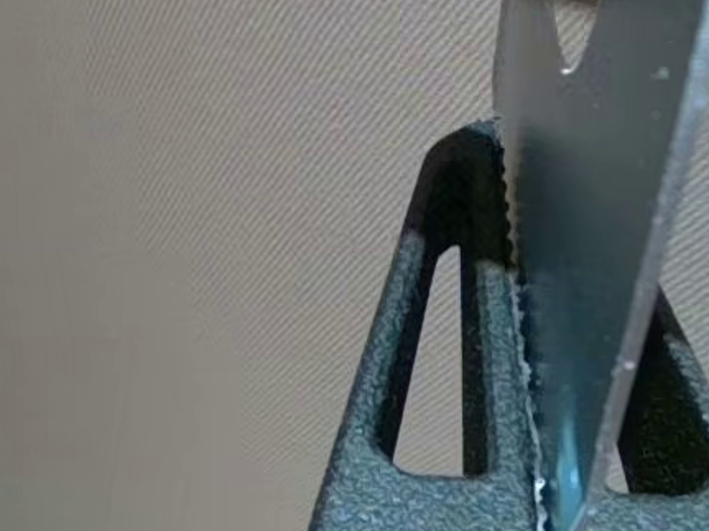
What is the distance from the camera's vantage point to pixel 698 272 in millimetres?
178

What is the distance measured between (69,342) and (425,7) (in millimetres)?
190

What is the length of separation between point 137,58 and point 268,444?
0.114m

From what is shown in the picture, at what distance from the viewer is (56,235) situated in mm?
301

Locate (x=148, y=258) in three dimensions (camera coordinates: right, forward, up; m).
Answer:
(-0.053, 0.279, 0.002)

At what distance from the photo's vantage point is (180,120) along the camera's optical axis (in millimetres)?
240

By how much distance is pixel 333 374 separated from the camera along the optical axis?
259 millimetres

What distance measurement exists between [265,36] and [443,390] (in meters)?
0.088

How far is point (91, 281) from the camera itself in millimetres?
303

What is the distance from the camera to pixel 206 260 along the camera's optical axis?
26.4 cm

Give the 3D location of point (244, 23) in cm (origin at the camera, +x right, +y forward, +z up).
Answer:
(-2.2, 21.1, 4.8)

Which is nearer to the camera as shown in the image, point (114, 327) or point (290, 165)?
point (290, 165)

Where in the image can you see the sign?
[645,35]

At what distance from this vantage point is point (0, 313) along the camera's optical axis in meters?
0.349

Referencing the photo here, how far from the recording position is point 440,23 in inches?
7.18

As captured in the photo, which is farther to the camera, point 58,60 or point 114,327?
point 114,327

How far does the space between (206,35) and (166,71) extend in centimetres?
1.8
